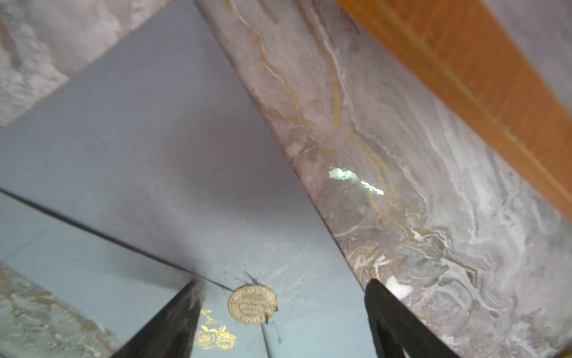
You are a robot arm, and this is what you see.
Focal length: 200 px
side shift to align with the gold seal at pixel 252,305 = left 16 millimetres
